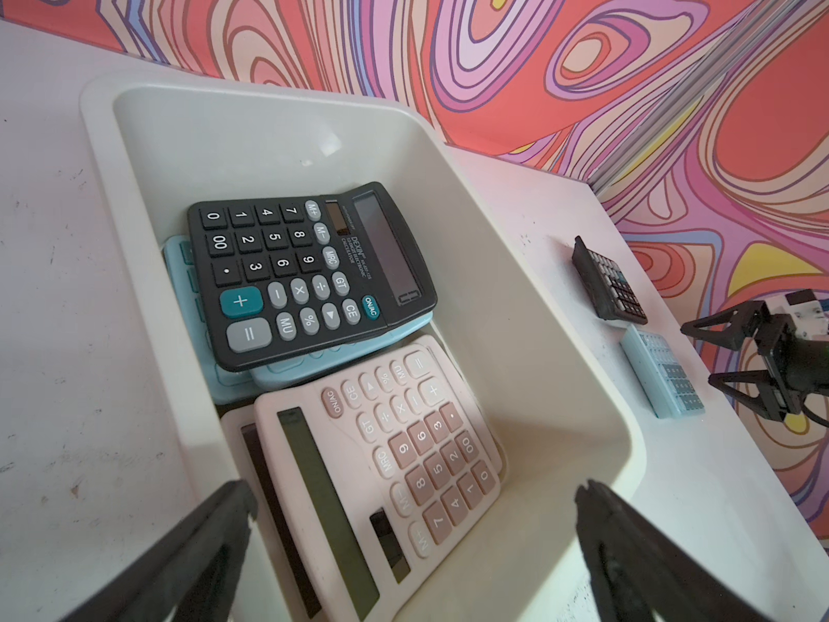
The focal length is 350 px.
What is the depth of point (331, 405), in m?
0.206
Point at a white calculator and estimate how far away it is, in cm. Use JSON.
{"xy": [383, 458], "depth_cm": 20.7}
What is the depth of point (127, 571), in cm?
6.5
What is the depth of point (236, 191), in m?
0.243
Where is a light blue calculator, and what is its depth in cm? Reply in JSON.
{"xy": [231, 385], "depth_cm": 20.4}
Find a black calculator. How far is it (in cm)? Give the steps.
Position in the image: (314, 277)
Edge pixels: (199, 291), (414, 239)
Apparent span = √((414 - 199)² + (291 - 239)²) = 221 px
True span ≈ 15.1 cm
Distance = focal length × true span / apparent span = 350 × 15.1 / 221 = 23.9 cm
